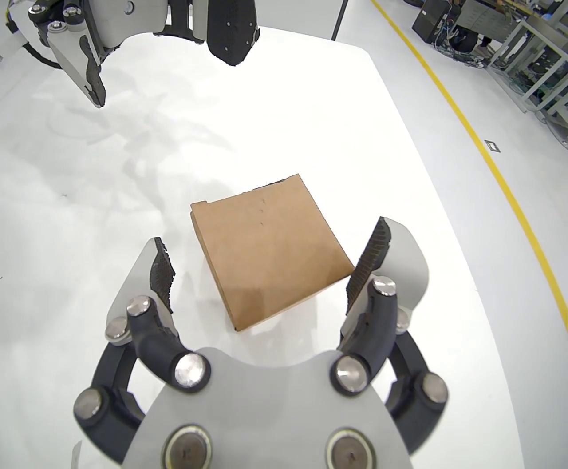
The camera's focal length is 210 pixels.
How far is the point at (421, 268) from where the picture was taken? 8.0 cm
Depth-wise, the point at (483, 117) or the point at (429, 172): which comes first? The point at (429, 172)
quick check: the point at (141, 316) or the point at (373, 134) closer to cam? The point at (141, 316)
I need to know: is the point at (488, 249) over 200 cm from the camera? No
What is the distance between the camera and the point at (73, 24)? 10.1 cm
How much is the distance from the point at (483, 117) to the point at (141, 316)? 288.9 cm
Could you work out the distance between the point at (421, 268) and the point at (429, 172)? 163.1 cm
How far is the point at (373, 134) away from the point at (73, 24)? 36.3 cm
